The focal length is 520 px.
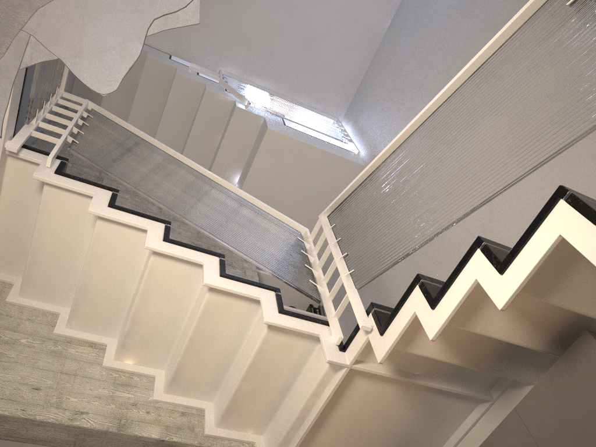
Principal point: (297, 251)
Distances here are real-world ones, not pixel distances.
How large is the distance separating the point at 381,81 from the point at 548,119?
3897mm

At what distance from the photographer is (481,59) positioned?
2.00 m

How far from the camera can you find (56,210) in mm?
2714

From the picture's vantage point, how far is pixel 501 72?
1.86 m

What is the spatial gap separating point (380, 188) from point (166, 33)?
148 inches

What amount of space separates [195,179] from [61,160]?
766mm

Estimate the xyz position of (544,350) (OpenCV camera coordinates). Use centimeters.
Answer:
(99, 40, 208)

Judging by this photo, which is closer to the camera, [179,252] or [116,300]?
[179,252]

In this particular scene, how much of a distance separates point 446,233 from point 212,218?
5.29 feet

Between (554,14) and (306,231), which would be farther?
(306,231)

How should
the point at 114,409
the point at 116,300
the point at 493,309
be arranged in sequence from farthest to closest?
the point at 116,300 → the point at 114,409 → the point at 493,309

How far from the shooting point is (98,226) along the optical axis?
262 cm

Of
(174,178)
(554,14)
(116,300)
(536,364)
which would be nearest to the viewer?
(554,14)

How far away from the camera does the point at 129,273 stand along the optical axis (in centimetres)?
279

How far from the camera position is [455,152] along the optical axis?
6.49 feet

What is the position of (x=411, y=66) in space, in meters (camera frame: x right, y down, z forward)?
(1.04, -1.70, 4.71)

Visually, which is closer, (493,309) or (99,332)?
(493,309)

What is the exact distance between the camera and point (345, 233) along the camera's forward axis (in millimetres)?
2690

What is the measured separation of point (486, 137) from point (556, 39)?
36 centimetres

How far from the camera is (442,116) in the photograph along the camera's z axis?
7.02ft

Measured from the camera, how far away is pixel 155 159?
3169mm

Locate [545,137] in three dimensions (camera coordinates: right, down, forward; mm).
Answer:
(751, -349, 1566)

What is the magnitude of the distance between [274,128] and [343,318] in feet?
6.01
